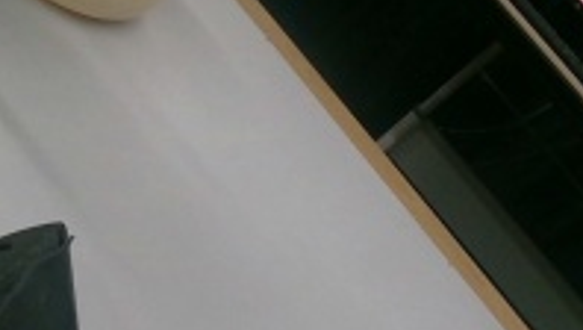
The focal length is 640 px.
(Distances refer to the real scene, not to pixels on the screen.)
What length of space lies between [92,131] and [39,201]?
5.2 centimetres

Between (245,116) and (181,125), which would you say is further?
(245,116)

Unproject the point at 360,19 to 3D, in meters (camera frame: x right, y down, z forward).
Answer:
(0.194, -0.409, 1.847)

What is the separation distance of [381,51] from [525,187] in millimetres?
545

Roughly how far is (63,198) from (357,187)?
0.221 metres

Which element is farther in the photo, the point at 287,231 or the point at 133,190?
the point at 287,231

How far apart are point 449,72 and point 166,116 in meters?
1.518

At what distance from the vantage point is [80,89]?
0.875 feet

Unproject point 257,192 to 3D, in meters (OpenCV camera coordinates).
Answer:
(-0.017, 0.014, 0.313)

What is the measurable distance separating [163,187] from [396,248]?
174mm

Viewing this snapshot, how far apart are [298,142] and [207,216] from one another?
0.125 m

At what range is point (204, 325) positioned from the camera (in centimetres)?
22.7

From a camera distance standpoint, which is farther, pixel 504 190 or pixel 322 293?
pixel 504 190

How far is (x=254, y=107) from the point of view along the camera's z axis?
373 millimetres

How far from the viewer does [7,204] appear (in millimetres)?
201

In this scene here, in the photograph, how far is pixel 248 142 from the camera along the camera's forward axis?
13.34 inches

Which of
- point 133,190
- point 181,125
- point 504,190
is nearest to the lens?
point 133,190

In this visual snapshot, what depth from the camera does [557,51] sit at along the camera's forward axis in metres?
1.385

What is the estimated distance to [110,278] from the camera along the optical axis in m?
0.210

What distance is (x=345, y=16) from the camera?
1.865 meters

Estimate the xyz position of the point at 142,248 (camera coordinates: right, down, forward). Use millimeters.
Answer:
(-54, 31, 230)

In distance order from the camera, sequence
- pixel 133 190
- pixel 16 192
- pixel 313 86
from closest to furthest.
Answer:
pixel 16 192 → pixel 133 190 → pixel 313 86

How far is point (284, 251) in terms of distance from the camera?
296 millimetres
